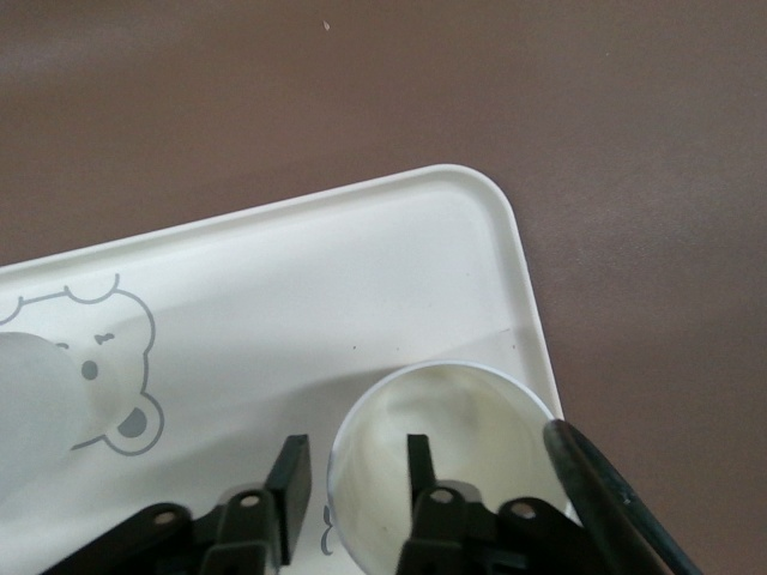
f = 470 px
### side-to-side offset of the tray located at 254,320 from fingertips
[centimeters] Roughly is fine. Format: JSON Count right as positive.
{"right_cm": -5}

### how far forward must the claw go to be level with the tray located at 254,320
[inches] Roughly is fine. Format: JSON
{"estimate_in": 3}

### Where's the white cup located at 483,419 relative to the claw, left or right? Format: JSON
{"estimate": "right"}

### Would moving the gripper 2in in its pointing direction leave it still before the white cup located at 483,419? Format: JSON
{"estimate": false}

